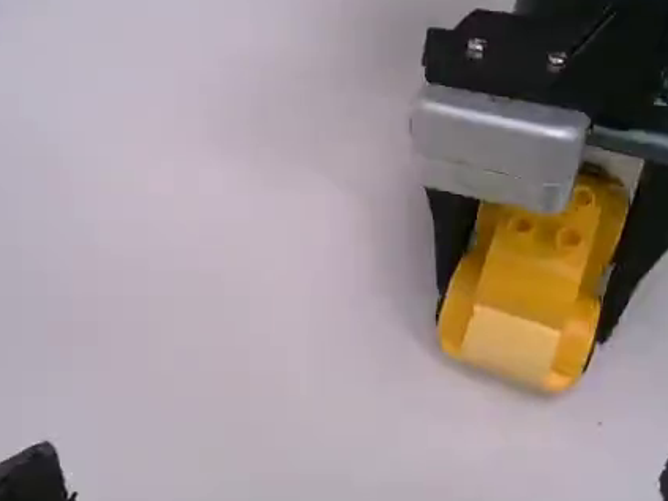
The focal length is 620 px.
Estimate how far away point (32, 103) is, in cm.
34.0
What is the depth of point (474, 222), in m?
0.237
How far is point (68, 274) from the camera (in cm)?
29.4
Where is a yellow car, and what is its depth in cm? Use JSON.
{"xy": [526, 291], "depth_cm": 22.0}
